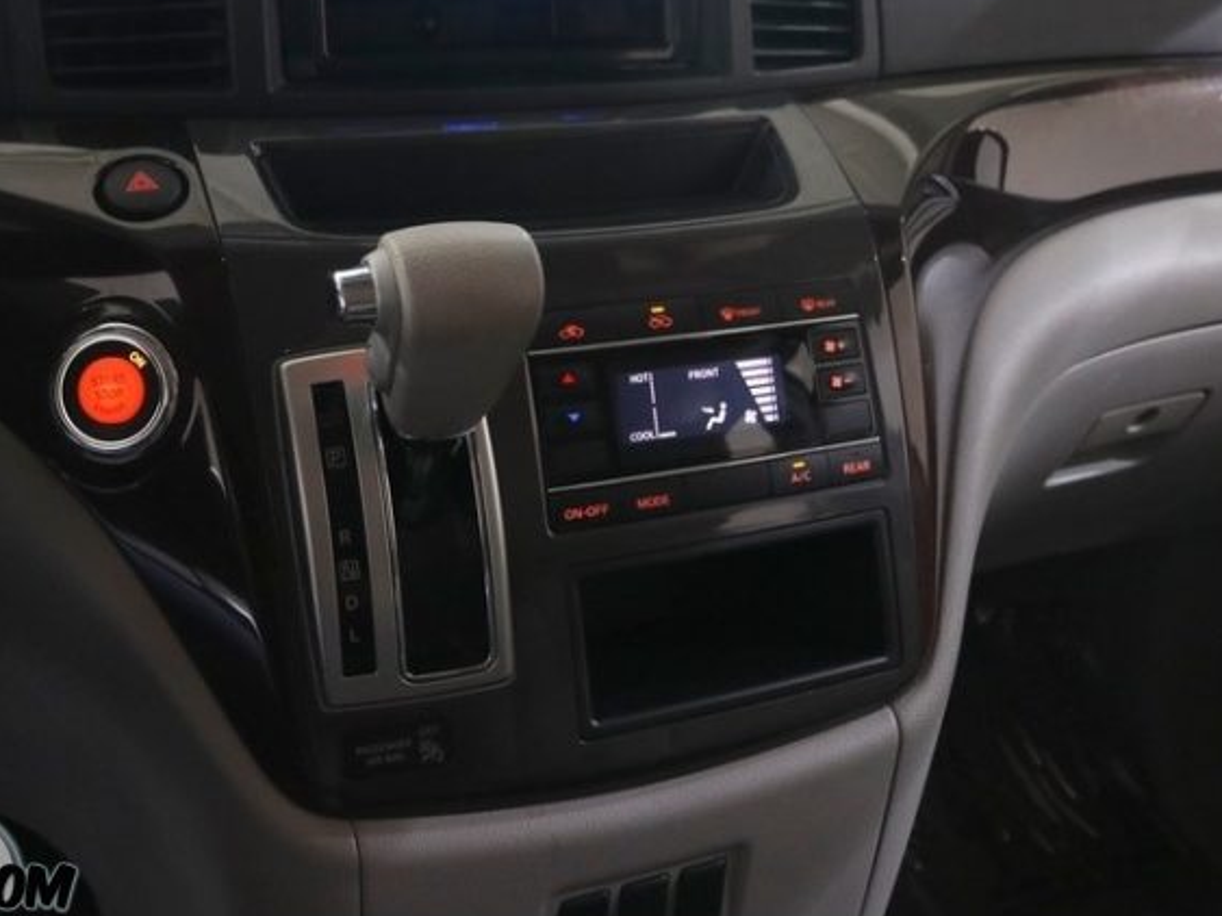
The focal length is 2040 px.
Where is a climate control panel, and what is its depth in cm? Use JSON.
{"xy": [699, 404], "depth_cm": 99.0}
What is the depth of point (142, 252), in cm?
95.3
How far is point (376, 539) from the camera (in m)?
0.920
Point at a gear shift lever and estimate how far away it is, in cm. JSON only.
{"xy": [443, 320], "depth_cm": 79.4}
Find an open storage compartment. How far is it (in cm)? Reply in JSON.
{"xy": [528, 174], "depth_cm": 107.5}
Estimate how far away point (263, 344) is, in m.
0.937
